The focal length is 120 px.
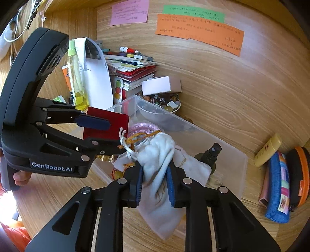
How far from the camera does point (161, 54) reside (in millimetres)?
267

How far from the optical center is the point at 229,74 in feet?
0.68

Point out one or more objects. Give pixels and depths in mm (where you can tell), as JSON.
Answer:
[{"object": "clear plastic bin", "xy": [228, 155]}, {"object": "red velvet pouch", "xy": [118, 126]}, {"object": "dark spray bottle", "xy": [209, 155], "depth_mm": 144}, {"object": "white drawstring pouch", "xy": [161, 155], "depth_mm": 101}]

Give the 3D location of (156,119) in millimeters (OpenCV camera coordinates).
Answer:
(7, -20, 248)

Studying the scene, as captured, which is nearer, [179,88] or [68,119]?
[68,119]

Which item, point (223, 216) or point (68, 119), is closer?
point (223, 216)

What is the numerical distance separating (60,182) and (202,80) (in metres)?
0.38

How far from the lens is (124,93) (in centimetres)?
26.1

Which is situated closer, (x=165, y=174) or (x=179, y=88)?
(x=165, y=174)

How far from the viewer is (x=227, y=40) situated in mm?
162

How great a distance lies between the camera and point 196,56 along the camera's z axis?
0.738ft

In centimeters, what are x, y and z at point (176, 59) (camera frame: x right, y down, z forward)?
(5.8, -17.2, 25.4)

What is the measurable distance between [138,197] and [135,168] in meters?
0.03

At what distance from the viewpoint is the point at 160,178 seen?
0.09m

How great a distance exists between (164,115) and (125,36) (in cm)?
27.9

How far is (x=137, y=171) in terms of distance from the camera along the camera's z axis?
0.289ft

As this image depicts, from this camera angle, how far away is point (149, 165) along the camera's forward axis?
0.10m

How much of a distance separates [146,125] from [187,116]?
13.6 centimetres
